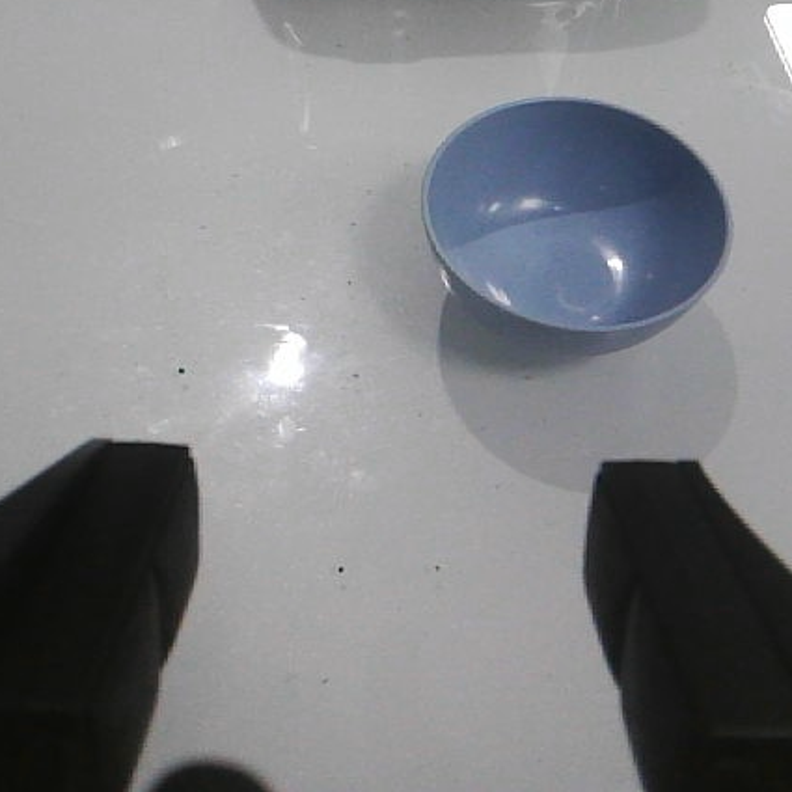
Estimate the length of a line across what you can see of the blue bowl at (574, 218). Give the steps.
Real size ≈ 13.2 cm
Edge pixels: (425, 177), (723, 260)
Apparent size = √((723 − 425)² + (260 − 177)²) = 309 px
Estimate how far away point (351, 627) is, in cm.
34.6
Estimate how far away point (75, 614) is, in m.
0.08
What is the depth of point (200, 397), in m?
0.40
